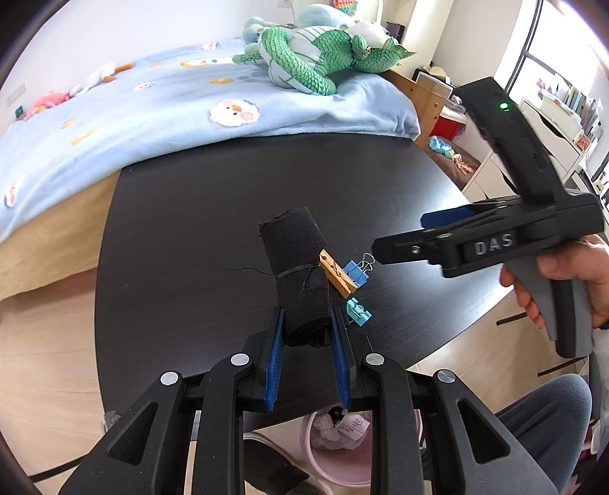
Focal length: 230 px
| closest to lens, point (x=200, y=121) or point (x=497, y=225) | Point (x=497, y=225). |
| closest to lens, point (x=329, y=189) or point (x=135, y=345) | Point (x=135, y=345). |
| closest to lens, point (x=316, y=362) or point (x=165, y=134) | Point (x=316, y=362). |
